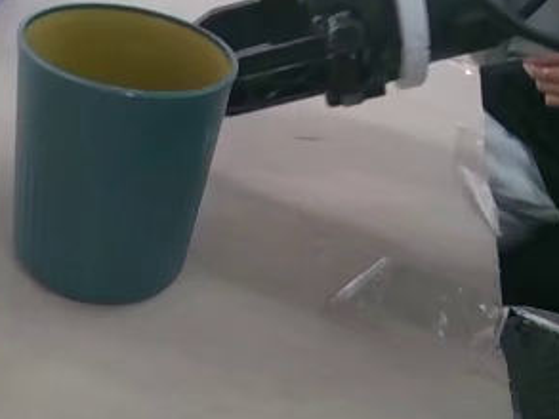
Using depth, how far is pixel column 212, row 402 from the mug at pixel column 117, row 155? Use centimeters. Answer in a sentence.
distance from pixel column 212, row 402 to the mug at pixel column 117, row 155 is roughly 9.0 cm
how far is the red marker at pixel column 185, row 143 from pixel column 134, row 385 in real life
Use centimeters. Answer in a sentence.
No red marker in view, so I can't say.
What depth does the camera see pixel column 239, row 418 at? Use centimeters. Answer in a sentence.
The estimated depth of pixel column 239, row 418 from the camera is 25.0 cm.
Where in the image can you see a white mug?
I don't see a white mug.
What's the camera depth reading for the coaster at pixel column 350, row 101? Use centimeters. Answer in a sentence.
I don't see the coaster anywhere in the frame.
